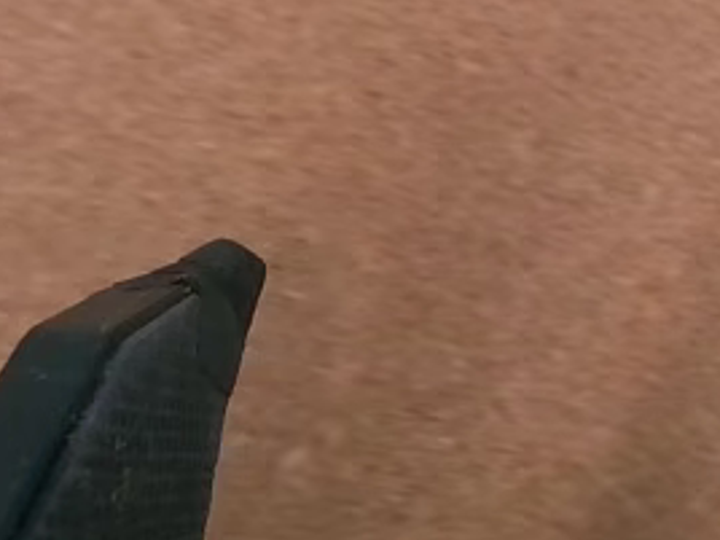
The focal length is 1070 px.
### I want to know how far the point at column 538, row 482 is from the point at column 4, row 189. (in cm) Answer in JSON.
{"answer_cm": 10.9}

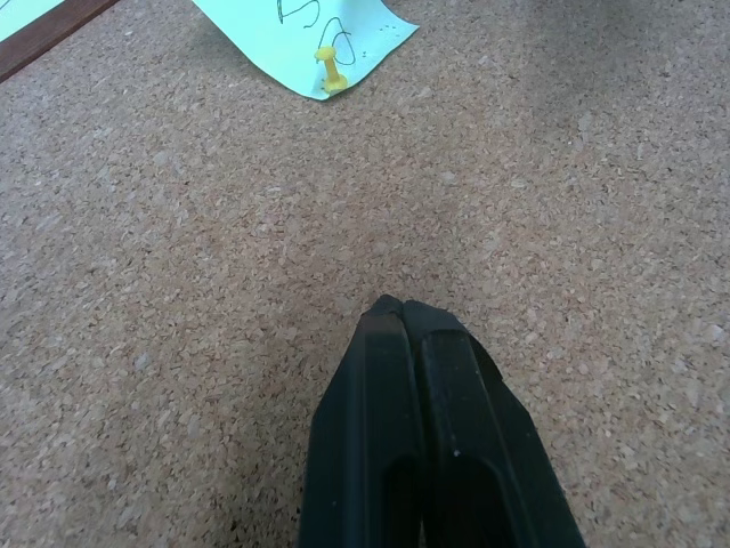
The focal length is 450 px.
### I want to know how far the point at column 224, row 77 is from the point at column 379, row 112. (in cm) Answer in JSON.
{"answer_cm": 6.0}

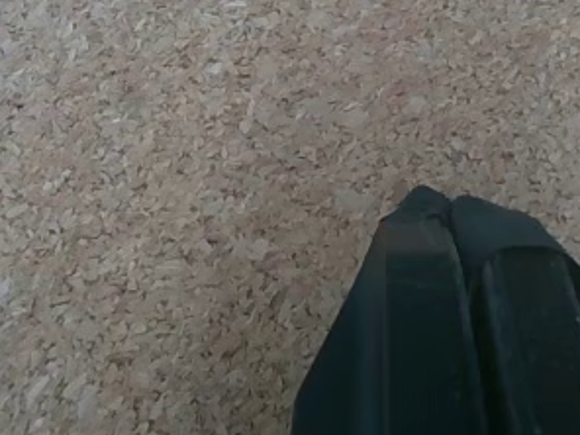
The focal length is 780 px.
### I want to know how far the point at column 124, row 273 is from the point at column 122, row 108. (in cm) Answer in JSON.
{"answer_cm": 2.8}

